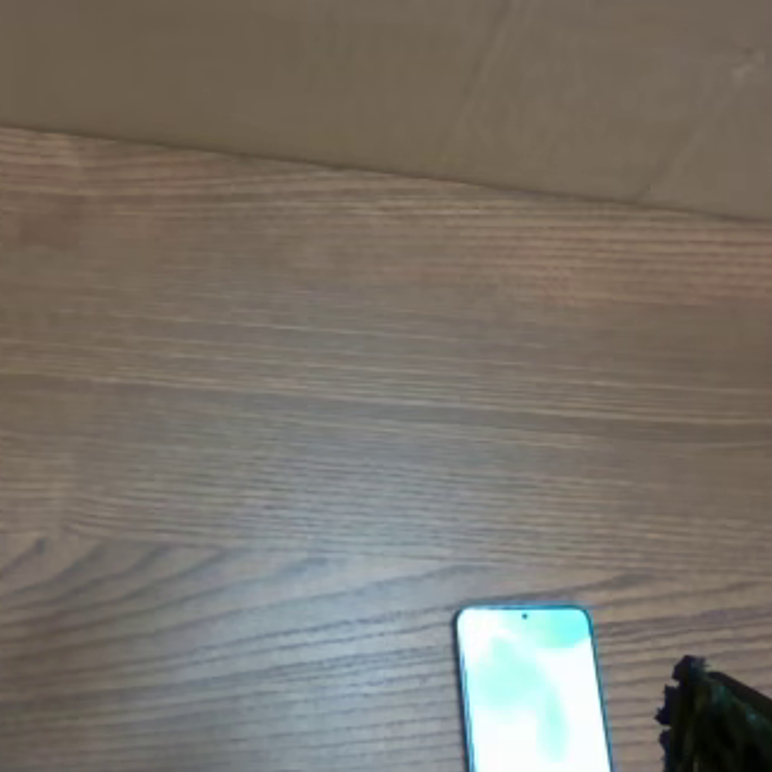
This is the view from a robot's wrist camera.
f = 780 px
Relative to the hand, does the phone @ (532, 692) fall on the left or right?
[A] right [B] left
[A] right
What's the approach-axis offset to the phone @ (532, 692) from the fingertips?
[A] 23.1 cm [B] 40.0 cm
[A] 23.1 cm
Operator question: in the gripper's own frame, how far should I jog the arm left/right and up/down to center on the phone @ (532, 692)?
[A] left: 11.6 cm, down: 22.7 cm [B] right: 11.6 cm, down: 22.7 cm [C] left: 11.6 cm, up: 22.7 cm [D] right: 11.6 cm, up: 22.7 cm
[B] right: 11.6 cm, down: 22.7 cm
